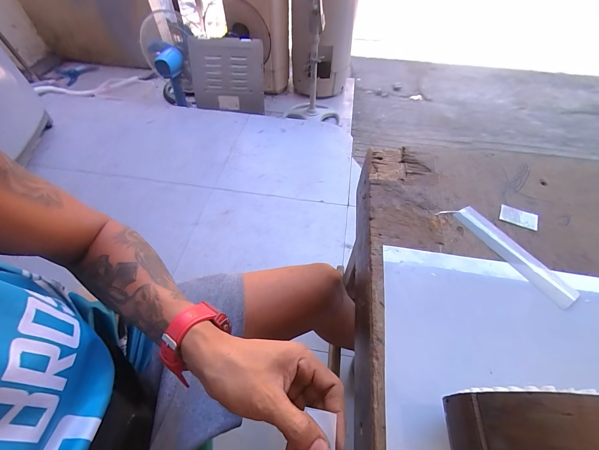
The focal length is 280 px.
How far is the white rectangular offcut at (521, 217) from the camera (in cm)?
35.4
